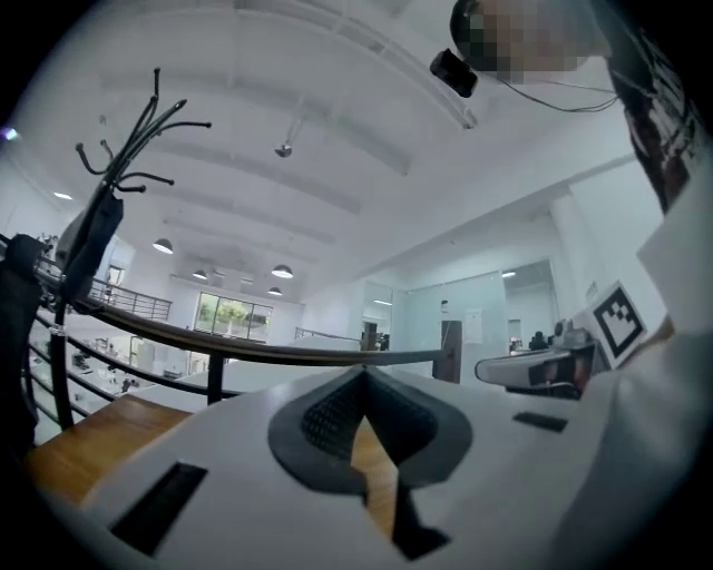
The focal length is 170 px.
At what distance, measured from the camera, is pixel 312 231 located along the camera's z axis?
14.760 feet

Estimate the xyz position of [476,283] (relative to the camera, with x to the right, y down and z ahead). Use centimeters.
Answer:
(241.8, -2.9, 306.2)

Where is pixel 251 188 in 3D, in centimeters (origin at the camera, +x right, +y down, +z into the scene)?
(-238.6, -214.2, 307.9)

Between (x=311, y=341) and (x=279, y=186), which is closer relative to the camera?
(x=311, y=341)

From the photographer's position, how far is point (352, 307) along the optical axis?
3.706 metres

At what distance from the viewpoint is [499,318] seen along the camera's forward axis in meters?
2.487

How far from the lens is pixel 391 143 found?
7.120ft

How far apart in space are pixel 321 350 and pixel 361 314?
2967mm

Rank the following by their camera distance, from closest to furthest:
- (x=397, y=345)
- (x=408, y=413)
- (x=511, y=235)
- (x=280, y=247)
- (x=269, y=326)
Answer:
(x=408, y=413), (x=511, y=235), (x=397, y=345), (x=280, y=247), (x=269, y=326)

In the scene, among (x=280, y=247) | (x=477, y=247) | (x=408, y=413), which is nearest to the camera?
(x=408, y=413)

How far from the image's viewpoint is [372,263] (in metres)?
2.854

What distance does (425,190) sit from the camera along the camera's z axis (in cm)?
210.5

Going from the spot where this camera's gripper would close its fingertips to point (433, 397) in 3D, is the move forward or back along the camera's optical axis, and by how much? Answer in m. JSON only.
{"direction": "back", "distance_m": 0.048}

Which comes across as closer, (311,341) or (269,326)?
(311,341)

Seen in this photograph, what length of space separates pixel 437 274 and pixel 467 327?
4.766 ft

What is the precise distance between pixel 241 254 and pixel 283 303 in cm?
244.8

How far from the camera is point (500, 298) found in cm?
256.8

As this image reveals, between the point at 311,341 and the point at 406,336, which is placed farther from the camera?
the point at 406,336

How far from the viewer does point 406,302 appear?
4.613m

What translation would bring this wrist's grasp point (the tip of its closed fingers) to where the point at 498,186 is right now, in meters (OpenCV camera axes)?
(1.295, -0.972, 1.059)

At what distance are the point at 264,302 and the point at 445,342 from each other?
6508 mm

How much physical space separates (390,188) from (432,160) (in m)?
1.051

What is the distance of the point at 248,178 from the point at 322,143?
5.950 feet

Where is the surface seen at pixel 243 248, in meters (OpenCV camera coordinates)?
(-3.871, -1.212, 4.966)

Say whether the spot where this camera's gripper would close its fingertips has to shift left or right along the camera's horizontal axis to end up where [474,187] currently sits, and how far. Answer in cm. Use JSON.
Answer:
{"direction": "right", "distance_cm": 119.9}

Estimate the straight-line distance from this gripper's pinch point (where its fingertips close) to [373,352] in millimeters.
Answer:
903

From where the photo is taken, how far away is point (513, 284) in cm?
368.7
